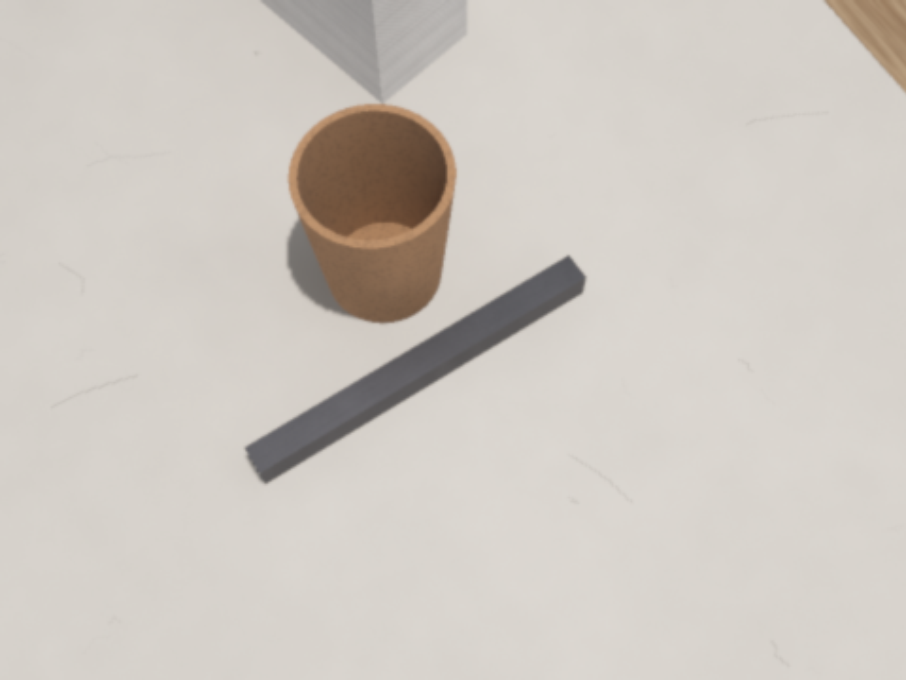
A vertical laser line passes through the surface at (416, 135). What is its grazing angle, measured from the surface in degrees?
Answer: around 5°
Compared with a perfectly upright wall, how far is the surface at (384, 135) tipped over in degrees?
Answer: around 5°
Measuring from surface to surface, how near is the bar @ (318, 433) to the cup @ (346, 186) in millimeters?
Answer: around 13 mm
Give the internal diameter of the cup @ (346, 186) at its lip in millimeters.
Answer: around 45 mm
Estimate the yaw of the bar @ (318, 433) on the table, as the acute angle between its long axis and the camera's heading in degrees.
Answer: around 58°
